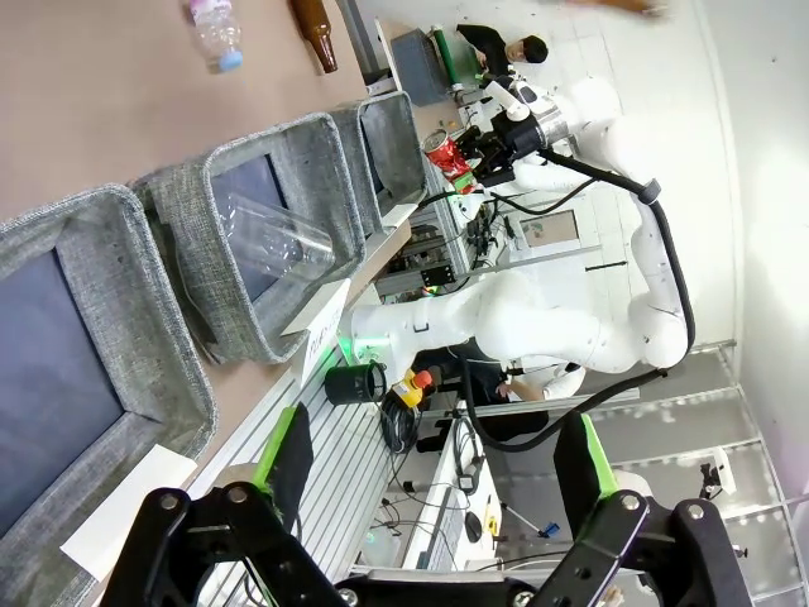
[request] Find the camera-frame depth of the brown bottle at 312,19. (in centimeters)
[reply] 70.3 cm
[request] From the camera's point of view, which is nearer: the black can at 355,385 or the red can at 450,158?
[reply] the red can
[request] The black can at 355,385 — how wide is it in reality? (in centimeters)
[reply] 7.5 cm
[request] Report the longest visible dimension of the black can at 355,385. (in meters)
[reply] 0.131 m
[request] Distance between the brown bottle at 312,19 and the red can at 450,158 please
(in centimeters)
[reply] 36.5 cm
